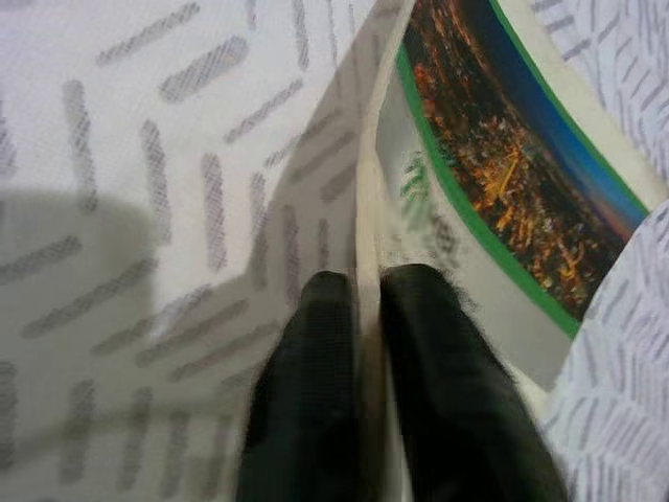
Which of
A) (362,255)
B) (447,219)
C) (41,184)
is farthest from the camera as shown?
(447,219)

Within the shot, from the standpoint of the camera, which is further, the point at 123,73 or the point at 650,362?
the point at 650,362

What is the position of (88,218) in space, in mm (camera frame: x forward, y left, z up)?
(88, 52, 7)

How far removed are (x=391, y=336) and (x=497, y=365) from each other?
0.064 ft

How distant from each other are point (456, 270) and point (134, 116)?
109mm

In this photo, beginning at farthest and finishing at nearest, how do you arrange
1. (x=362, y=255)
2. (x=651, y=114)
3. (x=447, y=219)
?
(x=651, y=114) → (x=447, y=219) → (x=362, y=255)

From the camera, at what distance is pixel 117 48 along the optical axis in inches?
3.47

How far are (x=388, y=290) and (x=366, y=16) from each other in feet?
0.278

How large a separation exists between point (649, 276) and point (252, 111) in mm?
232

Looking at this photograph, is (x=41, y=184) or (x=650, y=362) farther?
(x=650, y=362)

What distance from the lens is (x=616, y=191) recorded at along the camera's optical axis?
0.706 ft

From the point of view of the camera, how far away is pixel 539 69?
7.24 inches

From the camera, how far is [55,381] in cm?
8.7

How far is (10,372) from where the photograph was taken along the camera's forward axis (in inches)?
3.26

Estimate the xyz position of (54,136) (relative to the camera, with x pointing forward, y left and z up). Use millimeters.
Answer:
(84, 57, 23)

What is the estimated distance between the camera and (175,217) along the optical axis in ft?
0.321

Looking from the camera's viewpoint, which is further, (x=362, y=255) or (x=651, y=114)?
(x=651, y=114)

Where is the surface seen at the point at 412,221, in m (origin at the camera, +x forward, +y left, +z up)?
(0.132, -0.023, 0.009)

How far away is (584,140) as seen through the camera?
0.201m

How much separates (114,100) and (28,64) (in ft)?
0.050

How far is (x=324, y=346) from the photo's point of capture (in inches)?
2.59

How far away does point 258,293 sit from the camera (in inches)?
4.35

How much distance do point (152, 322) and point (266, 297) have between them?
2.8cm
